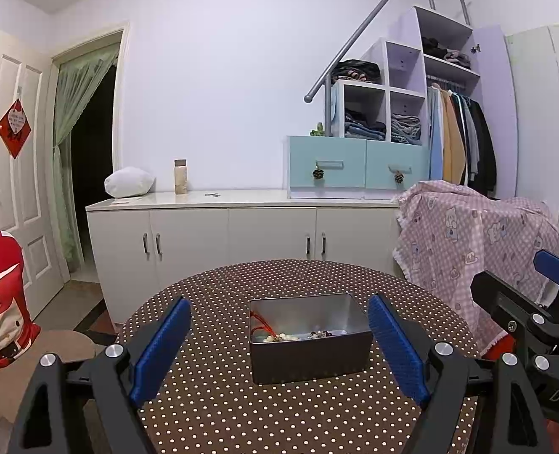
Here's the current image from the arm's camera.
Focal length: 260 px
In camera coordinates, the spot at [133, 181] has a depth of 128.3 cm.
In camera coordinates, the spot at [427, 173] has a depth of 116.3 cm.
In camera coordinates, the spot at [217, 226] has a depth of 110.1 cm.
